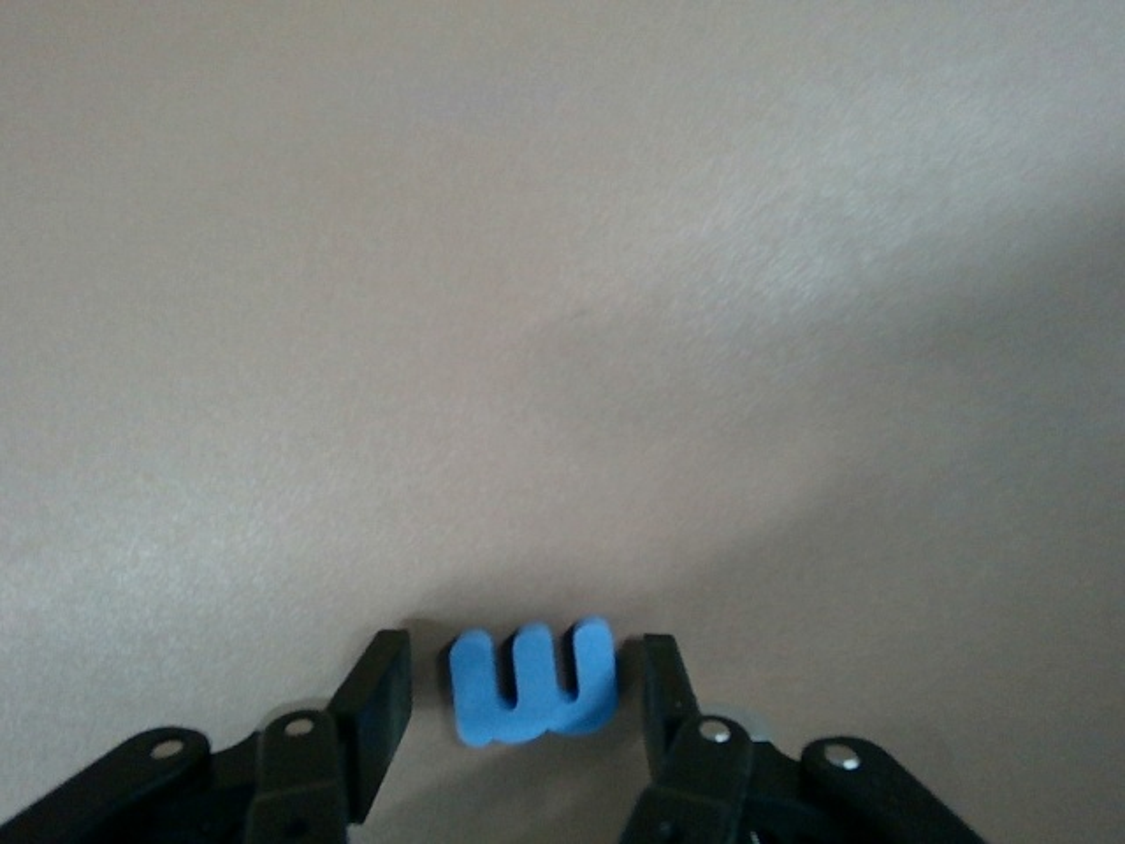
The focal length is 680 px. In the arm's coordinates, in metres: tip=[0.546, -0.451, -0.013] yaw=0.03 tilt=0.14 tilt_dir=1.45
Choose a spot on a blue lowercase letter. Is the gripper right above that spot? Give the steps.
Blue lowercase letter: pixel (529, 684)
Going straight down, the gripper lands at: (525, 687)
Offset right in the image ~ 0.002 m
Offset up in the image ~ 0.004 m
Image right, in the arm's axes = (cos(yaw), sin(yaw)) = (cos(0.03), sin(0.03)) = (1.000, 0.030)
Image up, in the arm's axes = (-sin(yaw), cos(yaw)) = (-0.030, 1.000)
Move = offset right * image right + offset up * image up = 0.002 * (1.000, 0.030) + 0.004 * (-0.030, 1.000) = (0.002, 0.004) m
New position = tip + move = (0.546, -0.451) + (0.002, 0.004) = (0.548, -0.447) m
Distance to move = sqrt(0.002**2 + 0.004**2) = 0.004 m
Lined up (within 0.02 m)? 0.004 < 0.02, so yes
